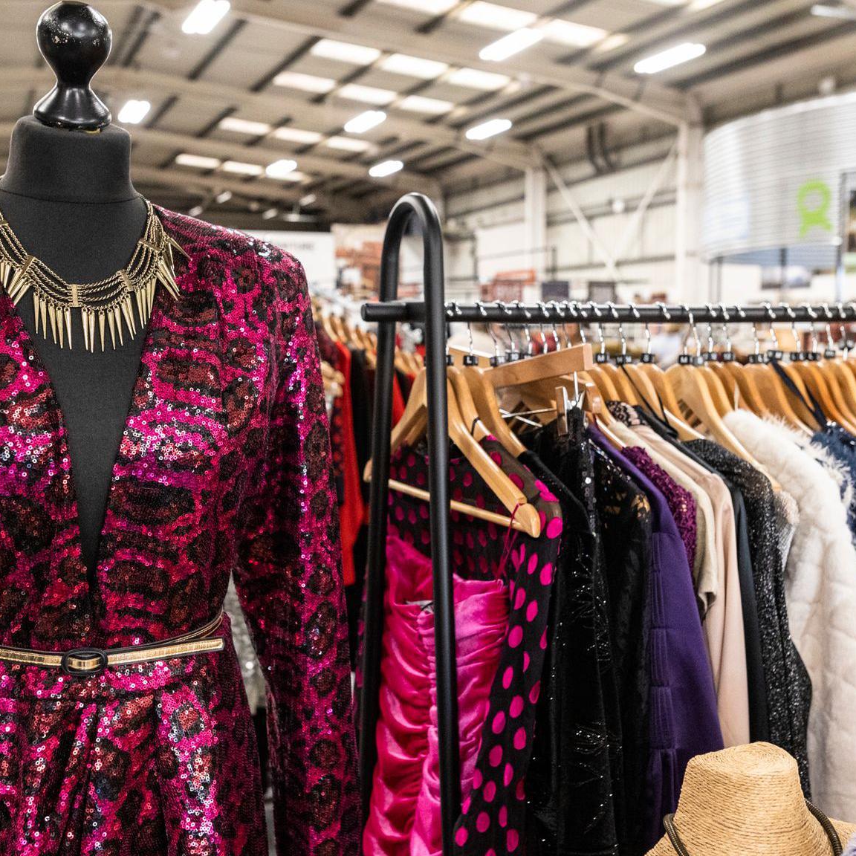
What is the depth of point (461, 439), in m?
1.485
